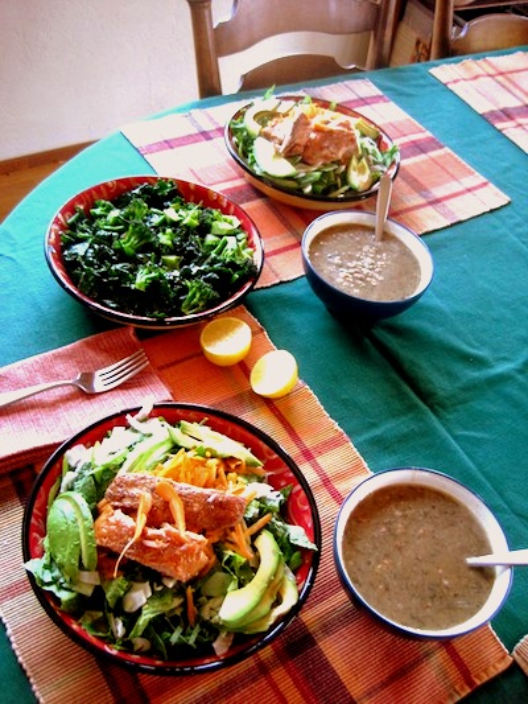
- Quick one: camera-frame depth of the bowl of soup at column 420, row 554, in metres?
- The bowl of soup at column 420, row 554 sits about 0.829 m away.
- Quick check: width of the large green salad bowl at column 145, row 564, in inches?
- Just about 9.4 in.
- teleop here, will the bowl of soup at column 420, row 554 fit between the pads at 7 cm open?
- no
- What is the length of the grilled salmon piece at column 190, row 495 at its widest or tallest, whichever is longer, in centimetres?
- About 11.3 cm, I think.
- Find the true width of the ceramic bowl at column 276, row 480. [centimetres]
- Approximately 24.4 cm.
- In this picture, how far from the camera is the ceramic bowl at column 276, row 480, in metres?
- The ceramic bowl at column 276, row 480 sits about 0.900 m away.
